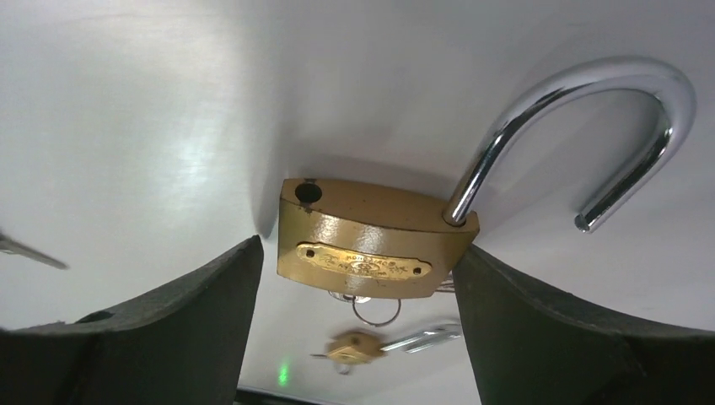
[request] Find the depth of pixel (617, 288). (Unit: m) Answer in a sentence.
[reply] Pixel (617, 288) is at a depth of 0.173 metres.
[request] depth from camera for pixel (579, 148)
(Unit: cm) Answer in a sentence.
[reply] In camera coordinates, pixel (579, 148) has a depth of 11.0 centimetres.
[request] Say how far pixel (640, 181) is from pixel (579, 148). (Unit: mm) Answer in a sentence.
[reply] The real-world distance between pixel (640, 181) and pixel (579, 148) is approximately 25 millimetres.
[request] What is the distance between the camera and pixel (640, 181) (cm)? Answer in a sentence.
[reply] Seen from the camera, pixel (640, 181) lies at a depth of 11.4 centimetres.
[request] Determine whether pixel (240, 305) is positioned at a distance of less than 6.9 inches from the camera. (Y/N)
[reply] Y
